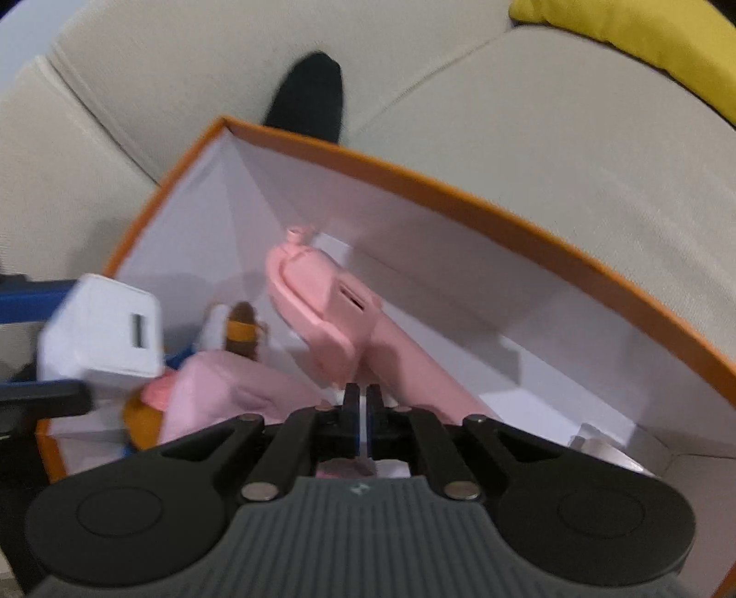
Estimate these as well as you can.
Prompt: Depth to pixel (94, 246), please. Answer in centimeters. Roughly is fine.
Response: 24 cm.

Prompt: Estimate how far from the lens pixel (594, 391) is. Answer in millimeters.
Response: 149 mm.

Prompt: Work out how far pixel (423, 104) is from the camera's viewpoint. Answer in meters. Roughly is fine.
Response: 0.30 m.

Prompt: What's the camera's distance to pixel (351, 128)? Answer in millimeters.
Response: 316 mm.

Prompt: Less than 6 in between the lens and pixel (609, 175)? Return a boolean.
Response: False

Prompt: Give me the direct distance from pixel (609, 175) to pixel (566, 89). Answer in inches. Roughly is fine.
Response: 5 in.

